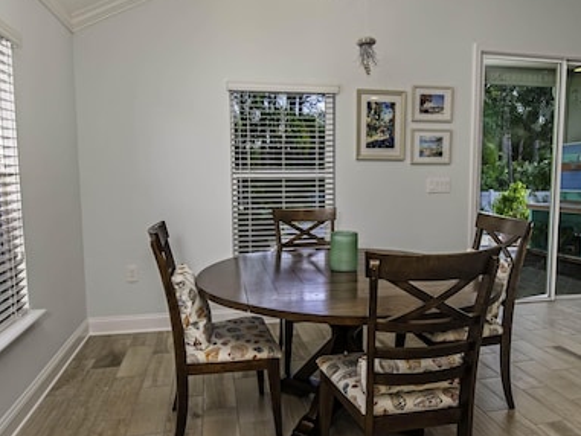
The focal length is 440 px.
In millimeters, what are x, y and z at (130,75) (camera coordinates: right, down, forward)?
(-1148, -1026, 3218)

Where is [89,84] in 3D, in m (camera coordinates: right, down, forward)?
(-1.42, -0.94, 3.18)

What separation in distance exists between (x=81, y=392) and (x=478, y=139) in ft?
11.2

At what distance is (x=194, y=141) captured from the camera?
333cm

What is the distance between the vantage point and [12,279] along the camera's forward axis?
2.16 meters

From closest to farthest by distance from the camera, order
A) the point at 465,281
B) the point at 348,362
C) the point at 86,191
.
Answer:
1. the point at 465,281
2. the point at 348,362
3. the point at 86,191

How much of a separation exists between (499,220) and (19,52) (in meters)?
2.68

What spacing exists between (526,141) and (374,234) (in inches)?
65.3

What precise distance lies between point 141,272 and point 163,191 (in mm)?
637

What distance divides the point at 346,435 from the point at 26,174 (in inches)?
80.5

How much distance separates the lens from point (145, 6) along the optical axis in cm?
318

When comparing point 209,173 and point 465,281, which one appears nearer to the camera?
point 465,281

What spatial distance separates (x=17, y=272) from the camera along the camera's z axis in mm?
2216

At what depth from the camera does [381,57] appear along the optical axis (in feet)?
11.5

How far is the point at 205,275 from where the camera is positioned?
2139 mm

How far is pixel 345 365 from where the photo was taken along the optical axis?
5.59ft

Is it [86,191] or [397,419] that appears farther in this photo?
[86,191]

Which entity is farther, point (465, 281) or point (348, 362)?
point (348, 362)

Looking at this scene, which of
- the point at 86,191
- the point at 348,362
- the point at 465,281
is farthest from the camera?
the point at 86,191

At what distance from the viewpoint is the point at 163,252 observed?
6.73 feet

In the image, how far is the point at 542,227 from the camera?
4.00m

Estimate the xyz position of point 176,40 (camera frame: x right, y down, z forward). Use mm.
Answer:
(-827, -1291, 3241)

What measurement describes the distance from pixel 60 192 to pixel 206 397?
155cm
